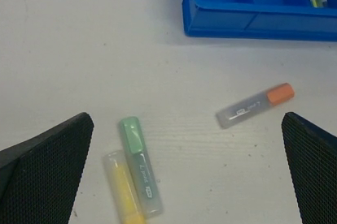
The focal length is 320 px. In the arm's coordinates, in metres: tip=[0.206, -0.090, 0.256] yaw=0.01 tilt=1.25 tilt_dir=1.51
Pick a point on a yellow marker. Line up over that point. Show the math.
Yellow marker: pixel (128, 218)
Going straight down, the gripper lands at: (147, 183)
Offset right in the image ≈ -0.018 m
Offset up in the image ≈ -0.037 m
Image right, in the arm's axes = (cos(yaw), sin(yaw)) = (cos(0.01), sin(0.01)) = (1.000, 0.010)
Image up, in the arm's axes = (-sin(yaw), cos(yaw)) = (-0.010, 1.000)
Move = offset right * image right + offset up * image up = -0.018 * (1.000, 0.010) + (-0.037) * (-0.010, 1.000) = (-0.018, -0.037) m
New position = tip + move = (0.206, -0.090) + (-0.018, -0.037) = (0.188, -0.127) m
Distance to move = sqrt((-0.018)^2 + (-0.037)^2) = 0.041 m
Lined up before moving (within 0.02 m)? 0.041 >= 0.02, so no
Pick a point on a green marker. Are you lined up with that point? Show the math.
Green marker: pixel (140, 165)
Going straight down, the gripper lands at: (147, 183)
Offset right in the image ≈ -0.010 m
Offset up in the image ≈ 0.020 m
Image right, in the arm's axes = (cos(yaw), sin(yaw)) = (cos(0.01), sin(0.01)) = (1.000, 0.010)
Image up, in the arm's axes = (-sin(yaw), cos(yaw)) = (-0.010, 1.000)
Move = offset right * image right + offset up * image up = -0.010 * (1.000, 0.010) + 0.020 * (-0.010, 1.000) = (-0.010, 0.020) m
New position = tip + move = (0.206, -0.090) + (-0.010, 0.020) = (0.196, -0.070) m
Distance to move = sqrt((-0.010)^2 + 0.020^2) = 0.022 m
Lined up (within 0.02 m)? 0.022 >= 0.02, so no
